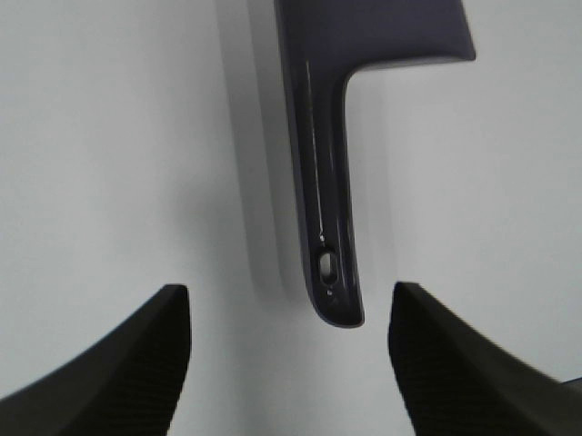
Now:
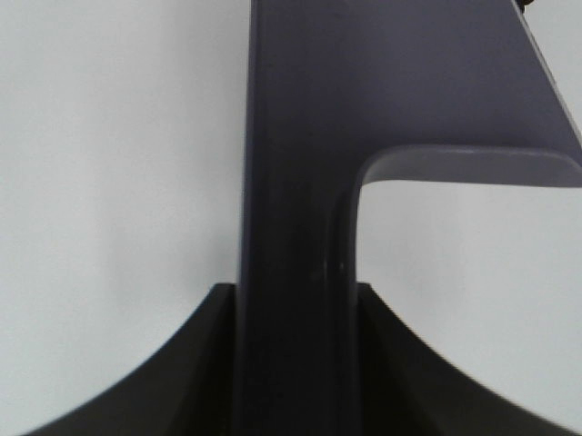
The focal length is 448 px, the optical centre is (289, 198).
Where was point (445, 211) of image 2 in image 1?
[467, 69]
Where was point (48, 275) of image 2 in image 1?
[122, 133]
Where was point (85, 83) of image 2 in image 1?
out of view
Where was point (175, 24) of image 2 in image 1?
out of view
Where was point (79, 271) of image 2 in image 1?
[148, 129]
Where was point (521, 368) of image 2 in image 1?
[527, 206]
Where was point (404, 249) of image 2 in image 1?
[431, 105]
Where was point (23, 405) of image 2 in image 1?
[109, 247]
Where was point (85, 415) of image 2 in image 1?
on the gripper
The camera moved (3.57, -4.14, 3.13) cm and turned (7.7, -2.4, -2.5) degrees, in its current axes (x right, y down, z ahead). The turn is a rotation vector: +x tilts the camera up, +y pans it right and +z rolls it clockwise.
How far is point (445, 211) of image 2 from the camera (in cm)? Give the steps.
In image 1: (467, 69)
Lens distortion: small
With the camera's turn undone = (467, 69) rotated by (-7.7, 2.4, 2.5) degrees = (488, 139)
Shift in y = 139 - 211 = -72 px
Pixels from centre = 139 - 198 = -59 px
Depth = (focal length × move down - pixels from centre × move ahead) / shift = (448 × (-4.14) - (-59) × 3.13) / (-72) = (-1854.72 - (-184.67)) / (-72) = -1670.05 / (-72) = 23.2 cm
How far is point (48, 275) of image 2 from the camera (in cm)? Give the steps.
In image 1: (122, 133)
Lens distortion: small
With the camera's turn undone = (122, 133) rotated by (-7.7, 2.4, 2.5) degrees = (146, 188)
Shift in x = 146 - 48 = 98 px
Pixels from centre = 146 - 289 = -143 px
Depth = (focal length × move right - pixels from centre × move ahead) / shift = (448 × 3.57 - (-143) × 3.13) / 98 = (1599.36 - (-447.59)) / 98 = 2046.95 / 98 = 20.9 cm
